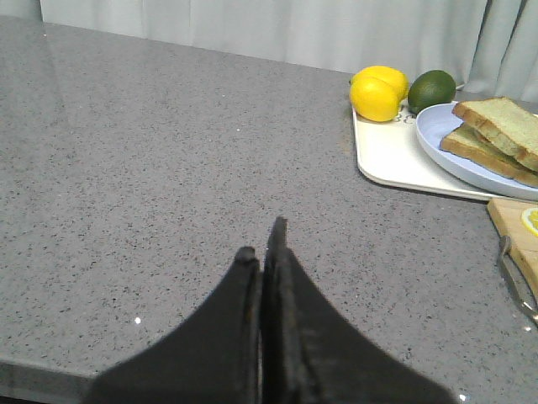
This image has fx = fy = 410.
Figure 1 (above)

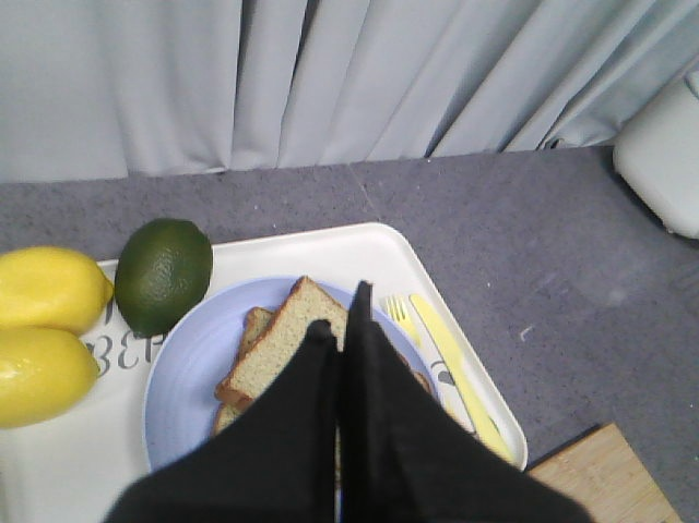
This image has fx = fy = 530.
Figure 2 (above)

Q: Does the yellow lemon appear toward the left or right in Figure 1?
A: right
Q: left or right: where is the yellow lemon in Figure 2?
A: left
